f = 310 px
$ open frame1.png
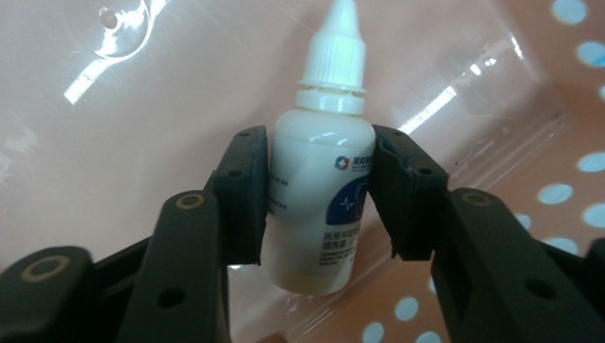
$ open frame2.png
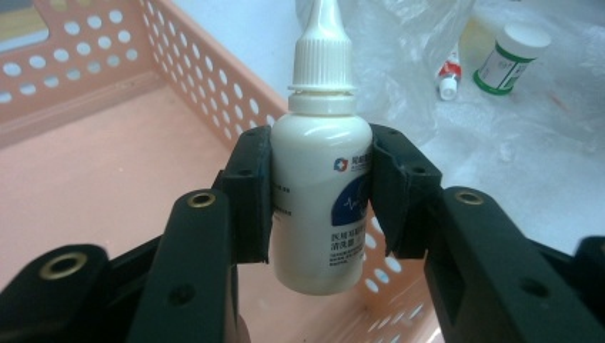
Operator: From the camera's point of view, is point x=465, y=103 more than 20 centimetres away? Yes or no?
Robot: yes
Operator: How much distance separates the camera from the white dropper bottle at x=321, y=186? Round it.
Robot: around 10 centimetres
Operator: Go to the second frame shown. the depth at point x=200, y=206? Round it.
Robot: around 7 centimetres
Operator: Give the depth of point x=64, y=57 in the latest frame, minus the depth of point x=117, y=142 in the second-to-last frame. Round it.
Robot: 11 centimetres
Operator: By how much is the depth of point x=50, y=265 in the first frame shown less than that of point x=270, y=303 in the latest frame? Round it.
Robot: 12 centimetres
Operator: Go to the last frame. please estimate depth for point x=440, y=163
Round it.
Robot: around 25 centimetres
